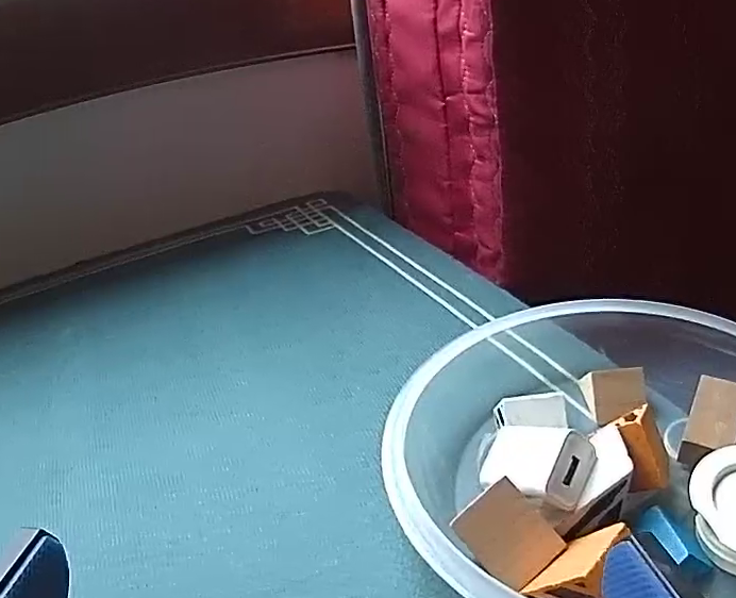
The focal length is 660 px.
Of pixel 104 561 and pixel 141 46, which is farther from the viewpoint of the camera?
pixel 141 46

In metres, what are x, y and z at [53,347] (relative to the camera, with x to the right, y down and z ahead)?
(-0.229, 0.033, 0.438)

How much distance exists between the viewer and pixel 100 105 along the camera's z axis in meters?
0.524

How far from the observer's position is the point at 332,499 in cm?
28.8

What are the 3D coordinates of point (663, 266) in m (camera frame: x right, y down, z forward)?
(0.241, -0.029, 0.495)

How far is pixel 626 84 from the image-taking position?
0.413m

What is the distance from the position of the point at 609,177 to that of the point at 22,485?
425mm

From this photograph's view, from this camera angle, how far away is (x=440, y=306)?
17.16 inches

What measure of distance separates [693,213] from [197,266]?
415 mm

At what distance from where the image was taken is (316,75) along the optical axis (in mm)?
605

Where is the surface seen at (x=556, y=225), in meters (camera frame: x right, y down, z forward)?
(0.131, -0.052, 0.441)

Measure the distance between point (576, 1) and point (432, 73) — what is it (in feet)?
0.396

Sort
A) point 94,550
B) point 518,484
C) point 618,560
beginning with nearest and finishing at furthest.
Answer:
point 618,560 → point 518,484 → point 94,550

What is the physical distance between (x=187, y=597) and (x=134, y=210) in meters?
0.421

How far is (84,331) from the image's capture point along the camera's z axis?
0.455 meters

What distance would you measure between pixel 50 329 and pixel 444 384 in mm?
319

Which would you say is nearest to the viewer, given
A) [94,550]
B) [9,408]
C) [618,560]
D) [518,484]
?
[618,560]

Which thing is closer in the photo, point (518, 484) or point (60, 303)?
point (518, 484)

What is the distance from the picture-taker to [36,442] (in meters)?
0.340

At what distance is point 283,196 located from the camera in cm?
64.3

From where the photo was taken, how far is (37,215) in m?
0.535

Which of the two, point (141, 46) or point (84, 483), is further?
point (141, 46)

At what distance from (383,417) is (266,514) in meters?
0.085
